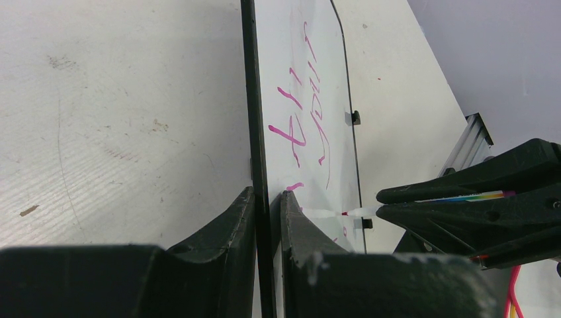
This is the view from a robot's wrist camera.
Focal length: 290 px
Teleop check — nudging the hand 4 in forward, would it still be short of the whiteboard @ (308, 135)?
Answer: no
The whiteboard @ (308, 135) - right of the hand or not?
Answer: yes
